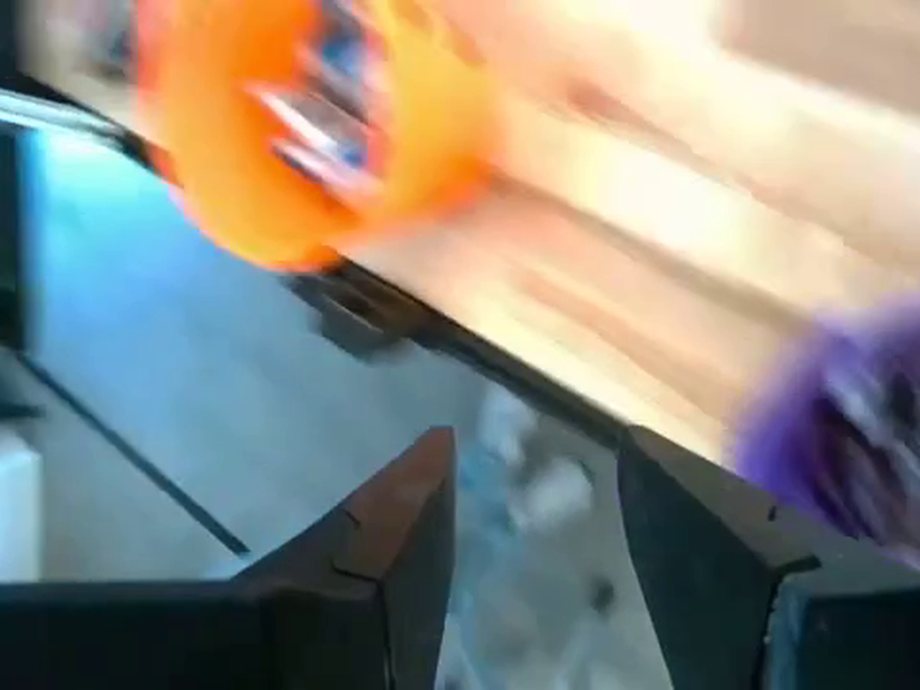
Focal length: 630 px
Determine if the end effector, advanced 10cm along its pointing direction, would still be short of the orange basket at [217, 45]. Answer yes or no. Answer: yes
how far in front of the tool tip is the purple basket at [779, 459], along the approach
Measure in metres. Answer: The purple basket at [779, 459]: 0.112m.
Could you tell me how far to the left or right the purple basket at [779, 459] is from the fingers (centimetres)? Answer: Probably 10.1cm right.
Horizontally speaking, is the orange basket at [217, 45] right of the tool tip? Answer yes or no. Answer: no
